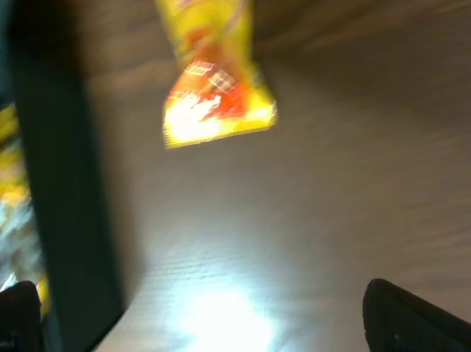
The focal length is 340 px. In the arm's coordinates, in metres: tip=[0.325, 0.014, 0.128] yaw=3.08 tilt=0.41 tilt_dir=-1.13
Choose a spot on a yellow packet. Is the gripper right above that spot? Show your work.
Yellow packet: at (219, 106)
Spot straight below the gripper: (239, 219)
Error right in the picture: about -0.011 m
Error up in the picture: about 0.073 m
Picture right, in the arm's axes = (cos(yaw), sin(yaw)) = (cos(3.08), sin(3.08)) = (-0.998, 0.062)
Picture up, in the arm's axes = (-sin(yaw), cos(yaw)) = (-0.062, -0.998)
Move = error right * picture right + error up * picture up = -0.011 * (-0.998, 0.062) + 0.073 * (-0.062, -0.998) = (0.006, -0.074) m
New position = tip + move = (0.325, 0.014) + (0.006, -0.074) = (0.331, -0.060) m
Length of the move = sqrt(0.006^2 + (-0.074)^2) = 0.074 m
Lined up (within 0.02 m)? 0.074 >= 0.02, so no
